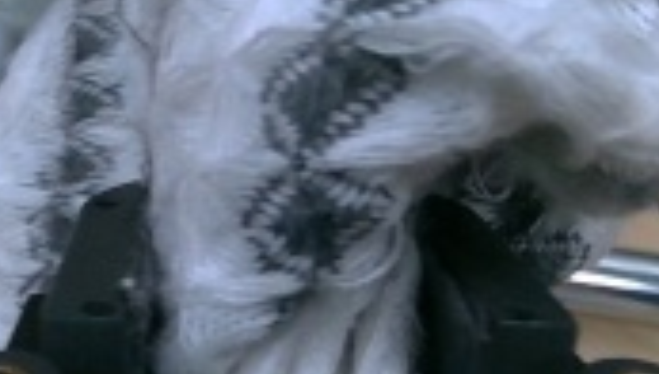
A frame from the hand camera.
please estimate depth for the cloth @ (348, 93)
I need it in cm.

7.3 centimeters

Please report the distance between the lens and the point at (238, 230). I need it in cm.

7.7 centimeters

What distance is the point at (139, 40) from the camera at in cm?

9.7 centimeters

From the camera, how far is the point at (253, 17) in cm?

7.4 centimeters

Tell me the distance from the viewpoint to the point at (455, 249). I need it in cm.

8.4 centimeters

